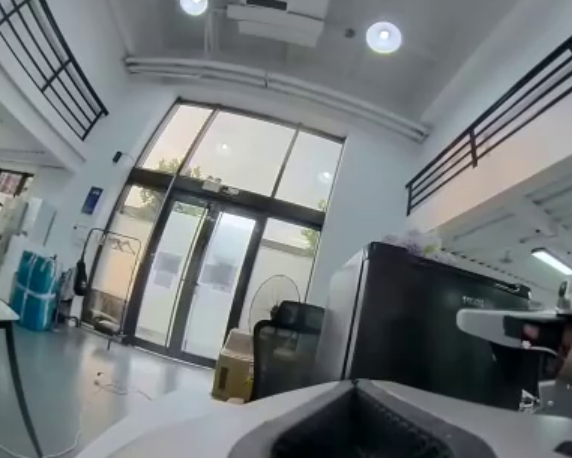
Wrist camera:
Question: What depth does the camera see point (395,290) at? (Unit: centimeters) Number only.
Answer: 33.1

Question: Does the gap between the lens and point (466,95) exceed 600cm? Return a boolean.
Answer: false

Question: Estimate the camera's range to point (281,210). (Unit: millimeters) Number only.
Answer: 3820

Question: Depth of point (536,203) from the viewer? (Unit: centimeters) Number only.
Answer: 146.5

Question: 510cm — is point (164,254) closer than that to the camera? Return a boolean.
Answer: true

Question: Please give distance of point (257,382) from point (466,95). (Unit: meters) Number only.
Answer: 4.504

